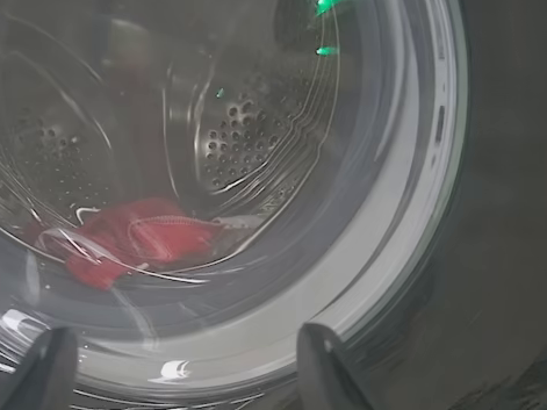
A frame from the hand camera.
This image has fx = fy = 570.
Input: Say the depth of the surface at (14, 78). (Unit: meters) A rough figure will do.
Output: 0.36 meters
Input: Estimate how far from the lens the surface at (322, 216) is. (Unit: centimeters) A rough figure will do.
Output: 40 centimeters
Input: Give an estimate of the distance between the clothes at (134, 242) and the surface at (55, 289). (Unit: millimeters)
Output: 69 millimeters
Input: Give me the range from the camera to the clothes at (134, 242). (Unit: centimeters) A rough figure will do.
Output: 42 centimeters
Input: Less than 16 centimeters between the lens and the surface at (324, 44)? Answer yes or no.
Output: No
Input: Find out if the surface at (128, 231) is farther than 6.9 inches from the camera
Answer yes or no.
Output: Yes
